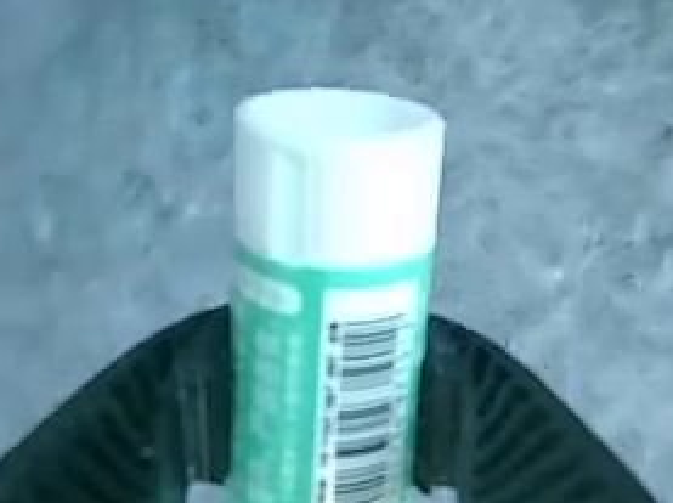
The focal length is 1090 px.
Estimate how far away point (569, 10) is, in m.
0.177
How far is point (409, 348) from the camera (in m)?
0.119
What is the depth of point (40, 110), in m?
0.181
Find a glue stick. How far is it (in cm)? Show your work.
Pixel: (336, 166)
Edges: (237, 402), (414, 407)
Span in the image = sqrt((414 - 237)^2 + (407 - 402)^2) = 177 px
Physical span: about 1.9 cm
Depth = focal length * physical span / span in the image = 1090 * 1.9 / 177 = 11.7 cm
